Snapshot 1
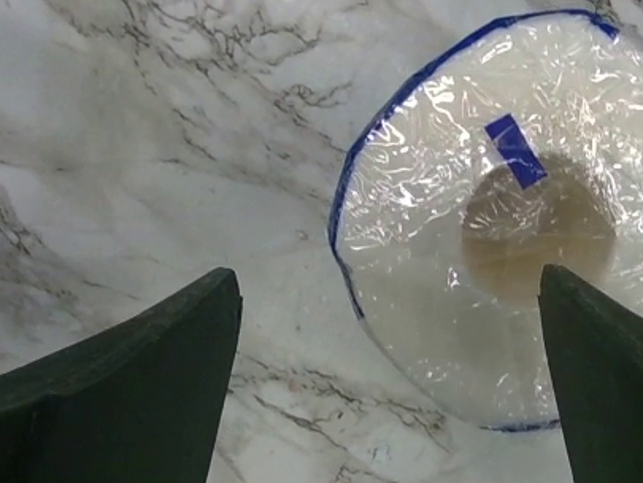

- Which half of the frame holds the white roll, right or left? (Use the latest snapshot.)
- Right
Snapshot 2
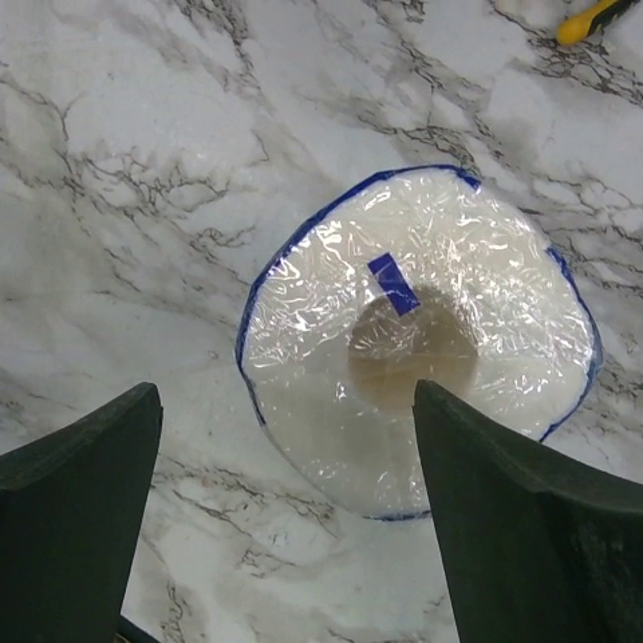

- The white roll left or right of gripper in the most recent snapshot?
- Right
